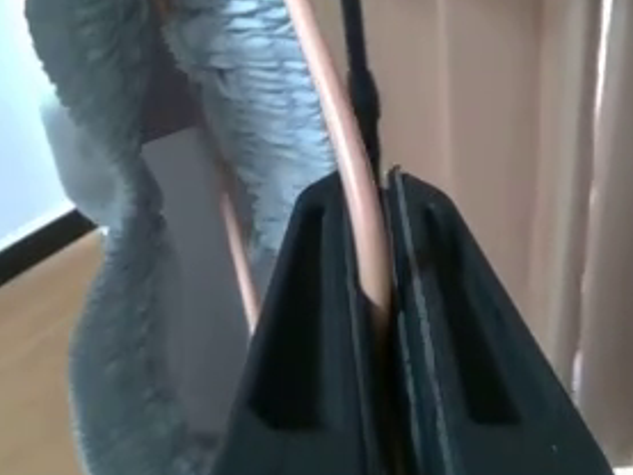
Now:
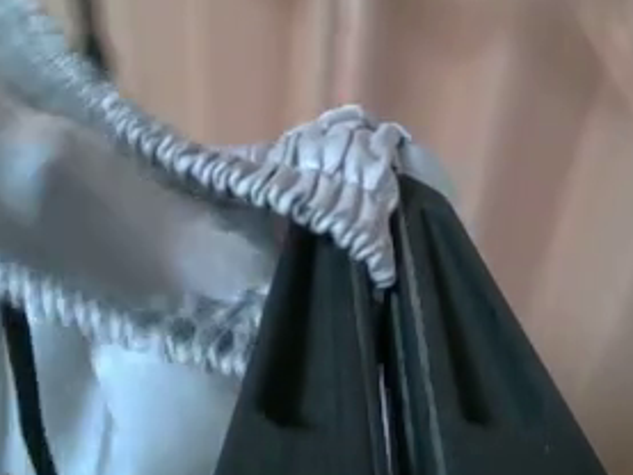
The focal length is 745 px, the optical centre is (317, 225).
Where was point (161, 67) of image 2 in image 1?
[406, 103]
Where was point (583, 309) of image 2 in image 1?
out of view
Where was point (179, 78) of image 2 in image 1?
[425, 112]
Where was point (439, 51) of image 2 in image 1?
out of view
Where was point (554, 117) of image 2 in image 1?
out of view
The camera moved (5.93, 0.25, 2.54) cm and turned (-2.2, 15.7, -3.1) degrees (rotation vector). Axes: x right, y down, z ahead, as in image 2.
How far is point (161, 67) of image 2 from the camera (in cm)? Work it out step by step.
In image 1: (406, 103)
Lens distortion: small
Without the rotation = (406, 103) rotated by (2.2, -15.7, 3.1) degrees = (208, 72)
Disparity in x = 208 - 161 = 47 px
Pixels from centre = 208 - 317 = -109 px
Depth = (focal length * move right - pixels from centre * move ahead) / disparity = (745 * 5.93 - (-109) * 2.54) / 47 = (4417.85 - (-276.86)) / 47 = 4694.71 / 47 = 99.9 cm
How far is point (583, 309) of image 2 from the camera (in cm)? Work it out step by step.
In image 1: out of view, so can't triangulate
Depth by eye: about 85.7 cm
